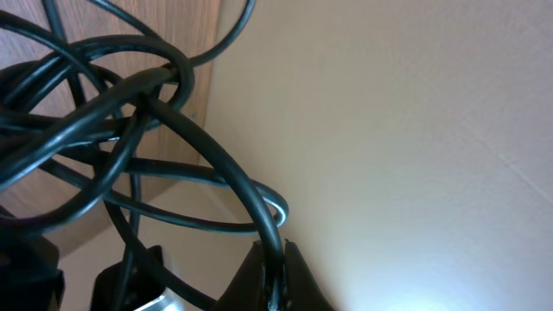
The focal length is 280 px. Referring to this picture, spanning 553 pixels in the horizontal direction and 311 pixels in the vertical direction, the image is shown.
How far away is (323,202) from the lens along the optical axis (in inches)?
21.76

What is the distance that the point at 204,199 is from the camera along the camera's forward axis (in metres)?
0.94

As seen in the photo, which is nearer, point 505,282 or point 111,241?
point 505,282

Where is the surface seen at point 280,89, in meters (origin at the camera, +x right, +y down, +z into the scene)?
(0.005, -0.111, 0.466)

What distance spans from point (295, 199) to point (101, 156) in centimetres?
54.9

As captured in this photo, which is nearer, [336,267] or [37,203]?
[37,203]

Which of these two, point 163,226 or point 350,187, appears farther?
point 163,226

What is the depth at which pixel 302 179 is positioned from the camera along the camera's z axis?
1.835 ft

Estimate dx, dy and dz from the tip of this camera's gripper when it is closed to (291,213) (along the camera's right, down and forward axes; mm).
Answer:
(35, 104, 579)

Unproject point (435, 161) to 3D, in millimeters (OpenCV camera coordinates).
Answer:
(193, 6, 340)

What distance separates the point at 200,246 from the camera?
2.849ft

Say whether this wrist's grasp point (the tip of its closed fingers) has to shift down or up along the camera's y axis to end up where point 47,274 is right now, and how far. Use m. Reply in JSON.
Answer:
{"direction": "down", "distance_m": 0.033}

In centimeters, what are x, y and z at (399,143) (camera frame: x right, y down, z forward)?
(15.9, -1.6, 36.2)

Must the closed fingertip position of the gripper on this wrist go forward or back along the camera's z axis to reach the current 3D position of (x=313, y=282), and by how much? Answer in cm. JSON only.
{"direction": "back", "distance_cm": 3.0}

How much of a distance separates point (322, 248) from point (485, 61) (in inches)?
20.16

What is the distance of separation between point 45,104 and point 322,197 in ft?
1.50

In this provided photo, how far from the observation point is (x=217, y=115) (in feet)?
2.20

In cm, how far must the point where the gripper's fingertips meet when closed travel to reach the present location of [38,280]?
14.9

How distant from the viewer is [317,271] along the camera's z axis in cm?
74.6

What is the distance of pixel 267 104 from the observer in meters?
0.51

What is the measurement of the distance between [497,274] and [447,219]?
0.09 meters

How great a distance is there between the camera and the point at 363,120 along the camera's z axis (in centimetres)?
38.2

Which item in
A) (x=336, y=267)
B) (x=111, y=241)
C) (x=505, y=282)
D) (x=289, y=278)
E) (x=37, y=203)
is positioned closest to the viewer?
(x=289, y=278)

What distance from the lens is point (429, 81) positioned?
0.30 metres

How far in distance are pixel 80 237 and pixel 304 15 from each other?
2.517 ft

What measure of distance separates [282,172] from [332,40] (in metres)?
0.31

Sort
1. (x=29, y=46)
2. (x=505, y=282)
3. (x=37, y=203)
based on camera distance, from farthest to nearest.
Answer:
(x=37, y=203) → (x=505, y=282) → (x=29, y=46)
